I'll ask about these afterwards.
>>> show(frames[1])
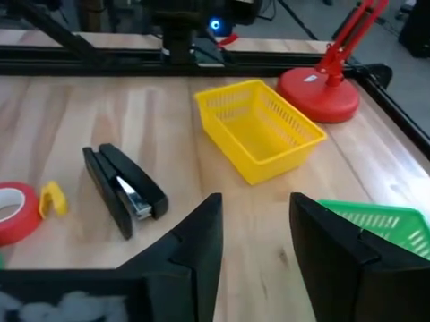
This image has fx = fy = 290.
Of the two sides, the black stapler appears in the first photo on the left.
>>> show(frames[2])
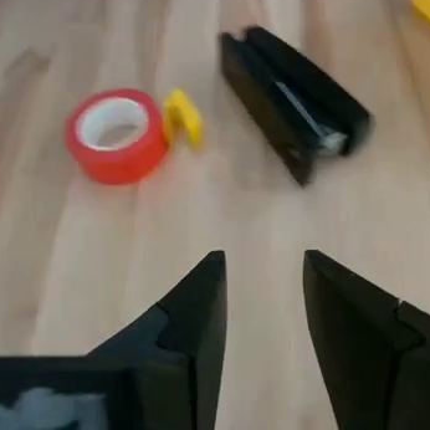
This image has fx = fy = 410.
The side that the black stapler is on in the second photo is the right.
